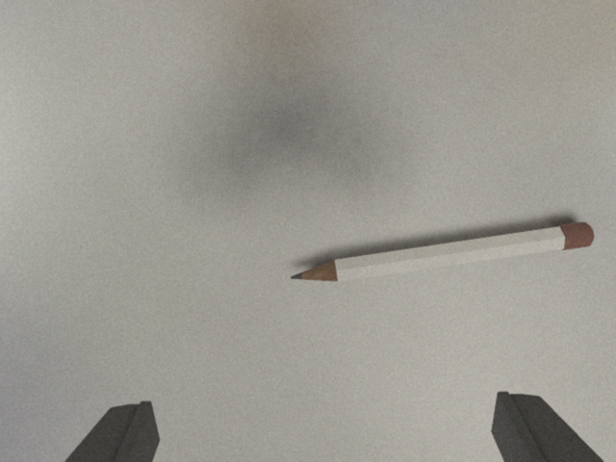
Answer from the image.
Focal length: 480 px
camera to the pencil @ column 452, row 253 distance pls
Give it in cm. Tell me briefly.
The pencil @ column 452, row 253 sits 14.5 centimeters from the camera.
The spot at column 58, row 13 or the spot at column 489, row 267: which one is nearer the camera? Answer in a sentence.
Looking at the spot at column 58, row 13 and the spot at column 489, row 267, the camera sits closer to the spot at column 58, row 13.
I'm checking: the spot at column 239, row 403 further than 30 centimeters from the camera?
no
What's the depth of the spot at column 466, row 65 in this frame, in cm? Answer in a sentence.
Along the camera's viewing axis, the spot at column 466, row 65 is 13.0 centimeters out.
